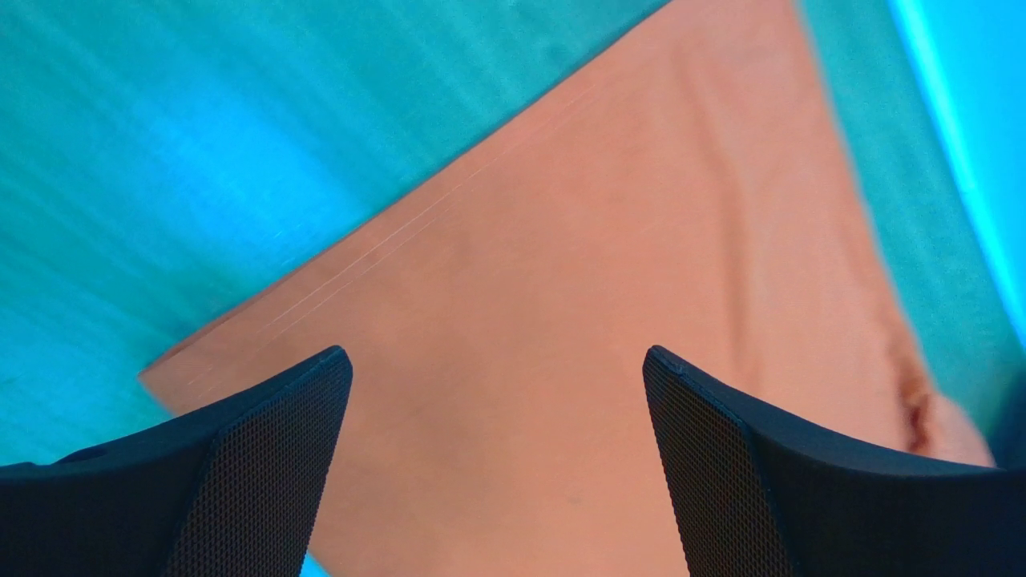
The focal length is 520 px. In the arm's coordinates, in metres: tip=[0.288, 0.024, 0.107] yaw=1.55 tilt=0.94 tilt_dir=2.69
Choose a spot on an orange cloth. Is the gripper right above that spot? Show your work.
Orange cloth: at (646, 221)
Going straight down, the gripper lands at: (393, 328)
Offset right in the image ~ 0.151 m
Offset up in the image ~ 0.055 m
Image right, in the arm's axes = (cos(yaw), sin(yaw)) = (cos(1.55), sin(1.55)) = (0.021, 1.000)
Image up, in the arm's axes = (-sin(yaw), cos(yaw)) = (-1.000, 0.021)
Move = offset right * image right + offset up * image up = 0.151 * (0.021, 1.000) + 0.055 * (-1.000, 0.021) = (-0.052, 0.152) m
New position = tip + move = (0.288, 0.024) + (-0.052, 0.152) = (0.236, 0.176) m
Distance to move = sqrt((-0.052)**2 + 0.152**2) = 0.161 m
Lined up (within 0.02 m)? 0.161 >= 0.02, so no
